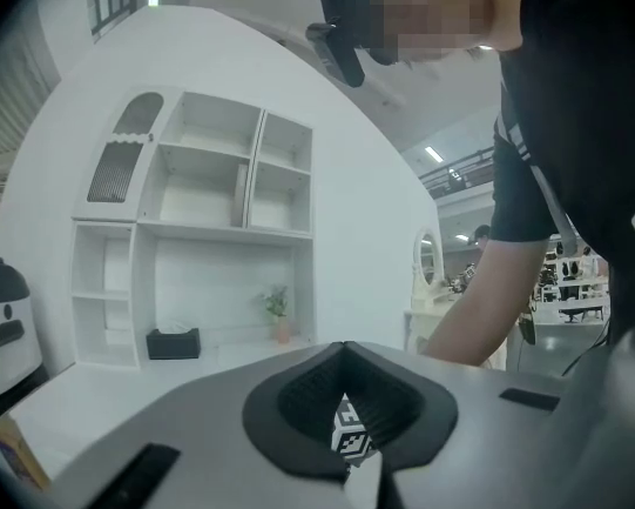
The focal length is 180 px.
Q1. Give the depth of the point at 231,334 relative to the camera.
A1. I'd say 0.780 m.

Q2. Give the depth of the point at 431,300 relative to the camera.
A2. I'd say 1.479 m.

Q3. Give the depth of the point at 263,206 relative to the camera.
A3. I'd say 0.954 m.

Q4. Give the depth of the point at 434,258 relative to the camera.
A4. I'd say 1.959 m.

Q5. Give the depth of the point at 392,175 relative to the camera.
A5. I'd say 1.693 m.

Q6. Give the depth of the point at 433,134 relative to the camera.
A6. I'd say 3.007 m.

